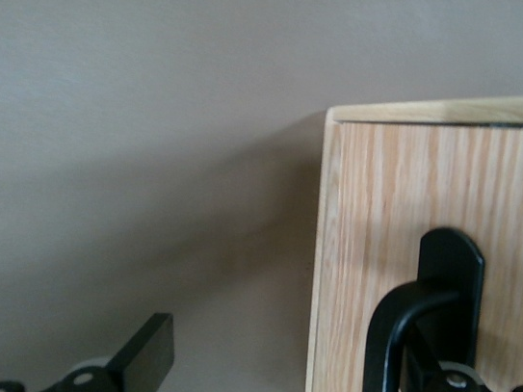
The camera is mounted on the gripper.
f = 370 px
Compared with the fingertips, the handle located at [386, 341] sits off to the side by 0.050 m right.
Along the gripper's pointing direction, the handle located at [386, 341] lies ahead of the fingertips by 0.007 m.
